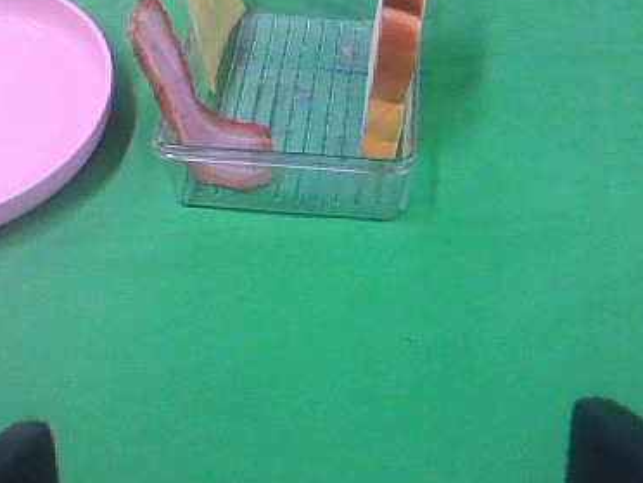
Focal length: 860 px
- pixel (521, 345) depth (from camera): 16.0 inches
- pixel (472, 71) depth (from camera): 20.8 inches
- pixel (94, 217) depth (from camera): 17.9 inches
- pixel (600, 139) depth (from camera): 19.4 inches
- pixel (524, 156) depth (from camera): 19.0 inches
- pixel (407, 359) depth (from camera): 15.8 inches
